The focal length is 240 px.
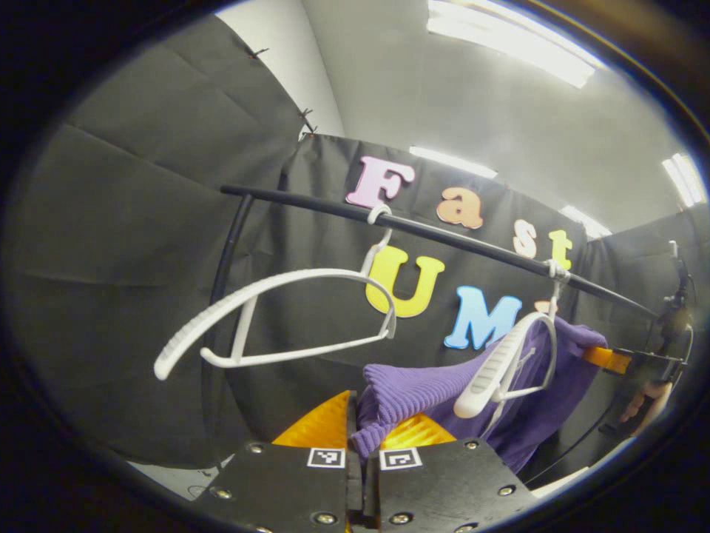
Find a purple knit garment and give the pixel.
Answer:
(416, 392)

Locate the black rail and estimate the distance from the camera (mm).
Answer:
[445,237], 271 mm

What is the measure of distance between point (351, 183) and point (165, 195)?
0.846 m

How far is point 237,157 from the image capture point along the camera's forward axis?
2.524 ft

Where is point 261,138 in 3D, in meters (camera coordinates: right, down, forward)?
(-0.423, -0.654, 0.858)

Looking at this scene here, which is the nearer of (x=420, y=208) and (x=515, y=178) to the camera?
(x=420, y=208)

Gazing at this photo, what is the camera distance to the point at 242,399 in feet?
2.596

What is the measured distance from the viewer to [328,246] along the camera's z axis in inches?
40.10

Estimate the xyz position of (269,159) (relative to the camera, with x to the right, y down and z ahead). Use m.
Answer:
(-0.401, -0.569, 0.950)

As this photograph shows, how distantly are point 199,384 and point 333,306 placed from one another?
686 millimetres

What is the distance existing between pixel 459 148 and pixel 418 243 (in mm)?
2468

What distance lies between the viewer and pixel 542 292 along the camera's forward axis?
94.2 centimetres

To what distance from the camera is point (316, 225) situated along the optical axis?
1.027 m

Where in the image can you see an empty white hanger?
[283, 315]

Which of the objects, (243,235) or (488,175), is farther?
(488,175)

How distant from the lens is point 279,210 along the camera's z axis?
3.240 feet

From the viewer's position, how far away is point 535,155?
1924 millimetres

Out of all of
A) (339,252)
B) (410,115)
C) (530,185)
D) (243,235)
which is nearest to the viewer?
(243,235)

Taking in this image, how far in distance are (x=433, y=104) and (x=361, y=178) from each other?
74.43 inches

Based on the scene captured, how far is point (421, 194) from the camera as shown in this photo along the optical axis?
111.1 centimetres
